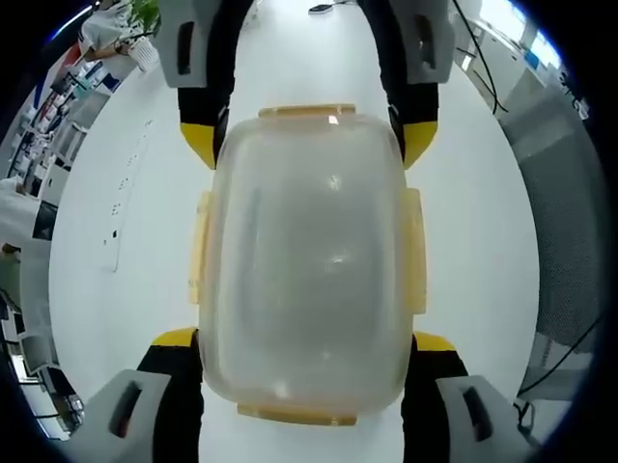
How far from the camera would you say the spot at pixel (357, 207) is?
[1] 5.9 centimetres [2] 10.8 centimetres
[2]
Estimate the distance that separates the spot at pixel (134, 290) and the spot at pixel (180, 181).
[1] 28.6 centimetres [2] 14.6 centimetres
[2]
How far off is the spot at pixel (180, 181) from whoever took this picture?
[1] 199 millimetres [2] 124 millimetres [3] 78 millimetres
[1]
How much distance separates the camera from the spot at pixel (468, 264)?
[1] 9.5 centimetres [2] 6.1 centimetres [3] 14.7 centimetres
[3]
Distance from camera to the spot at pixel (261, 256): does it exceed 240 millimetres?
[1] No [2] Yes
[1]
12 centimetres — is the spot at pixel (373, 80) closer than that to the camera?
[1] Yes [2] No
[2]
